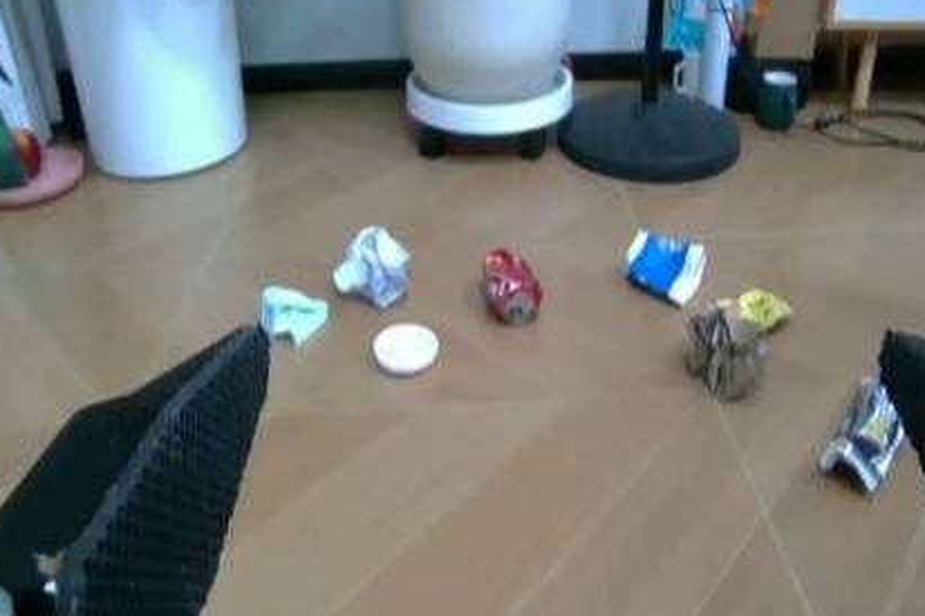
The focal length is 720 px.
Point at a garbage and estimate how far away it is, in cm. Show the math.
Position in the image: (372, 269)
Edges: (348, 252), (408, 287)
Size in pixels = √((408 - 348)² + (287 - 252)²) = 69 px
Actual size ≈ 10.7 cm
Distance = focal length × actual size / size in pixels = 720 × 10.7 / 69 = 111.7 cm
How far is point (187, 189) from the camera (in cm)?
152.0
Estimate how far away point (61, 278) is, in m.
1.237
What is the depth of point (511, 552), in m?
0.787
